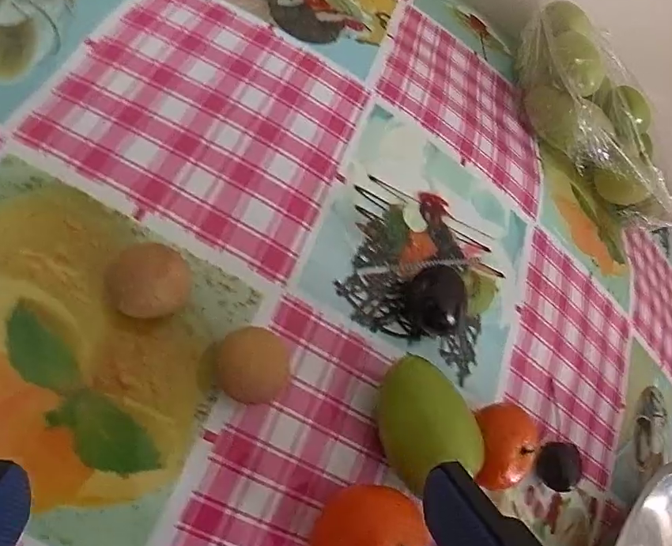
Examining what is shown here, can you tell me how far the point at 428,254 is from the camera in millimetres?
230

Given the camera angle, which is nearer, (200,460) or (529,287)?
(200,460)

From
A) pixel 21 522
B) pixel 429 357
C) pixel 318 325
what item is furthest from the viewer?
pixel 429 357

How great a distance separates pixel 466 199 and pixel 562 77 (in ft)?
0.390

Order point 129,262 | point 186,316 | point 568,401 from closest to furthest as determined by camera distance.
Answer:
point 129,262 < point 186,316 < point 568,401

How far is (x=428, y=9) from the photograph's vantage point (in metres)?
0.323

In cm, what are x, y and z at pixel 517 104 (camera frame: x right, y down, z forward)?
(14.0, -12.6, 33.2)

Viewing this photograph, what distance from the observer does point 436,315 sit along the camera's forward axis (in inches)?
7.77

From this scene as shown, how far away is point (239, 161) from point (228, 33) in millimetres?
77

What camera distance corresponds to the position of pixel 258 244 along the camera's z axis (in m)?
0.187

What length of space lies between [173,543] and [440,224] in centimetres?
18.6

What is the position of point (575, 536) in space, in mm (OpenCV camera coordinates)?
(151, 145, 232)

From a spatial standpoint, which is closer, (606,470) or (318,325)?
(318,325)

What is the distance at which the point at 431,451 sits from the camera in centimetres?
16.1

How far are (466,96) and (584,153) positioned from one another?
0.097 m

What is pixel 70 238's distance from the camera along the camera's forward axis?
0.496 feet

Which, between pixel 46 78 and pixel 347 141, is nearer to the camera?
pixel 46 78

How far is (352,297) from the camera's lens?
0.201 meters

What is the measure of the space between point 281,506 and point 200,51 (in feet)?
0.650

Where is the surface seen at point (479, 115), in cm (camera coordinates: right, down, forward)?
(9.5, -10.0, 29.2)

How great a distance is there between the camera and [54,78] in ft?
0.547

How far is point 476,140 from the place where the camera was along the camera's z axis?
0.913 ft
